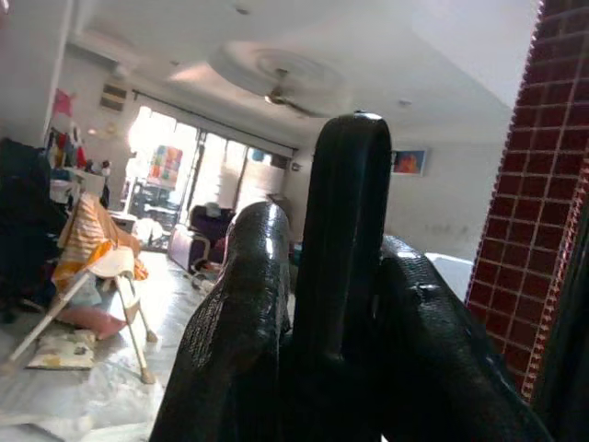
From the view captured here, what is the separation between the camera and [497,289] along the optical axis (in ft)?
2.715

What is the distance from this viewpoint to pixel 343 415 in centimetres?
6.7

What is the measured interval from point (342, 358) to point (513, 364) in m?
0.890

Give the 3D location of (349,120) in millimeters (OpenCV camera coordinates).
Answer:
(10, -19, 71)

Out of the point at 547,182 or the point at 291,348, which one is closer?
the point at 291,348

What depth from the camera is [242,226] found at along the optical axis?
0.283 feet

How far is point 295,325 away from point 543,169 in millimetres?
894

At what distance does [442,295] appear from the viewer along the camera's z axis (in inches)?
2.62

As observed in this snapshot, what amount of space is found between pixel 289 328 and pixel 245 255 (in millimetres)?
17

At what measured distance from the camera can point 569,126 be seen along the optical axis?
0.757 m

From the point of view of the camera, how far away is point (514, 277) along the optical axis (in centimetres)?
80.5

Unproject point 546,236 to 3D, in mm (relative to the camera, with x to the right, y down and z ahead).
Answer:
(516, 33, 770)

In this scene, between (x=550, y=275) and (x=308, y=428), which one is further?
(x=550, y=275)

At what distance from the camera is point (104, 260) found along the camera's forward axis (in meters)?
1.772

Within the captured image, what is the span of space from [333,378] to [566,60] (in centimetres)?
97.2

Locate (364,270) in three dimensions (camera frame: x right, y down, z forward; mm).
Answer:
(12, 9, 68)

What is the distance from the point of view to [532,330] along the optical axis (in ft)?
2.519

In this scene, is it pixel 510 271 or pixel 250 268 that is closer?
pixel 250 268

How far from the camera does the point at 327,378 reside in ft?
0.217

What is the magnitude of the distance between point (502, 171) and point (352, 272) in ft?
3.012
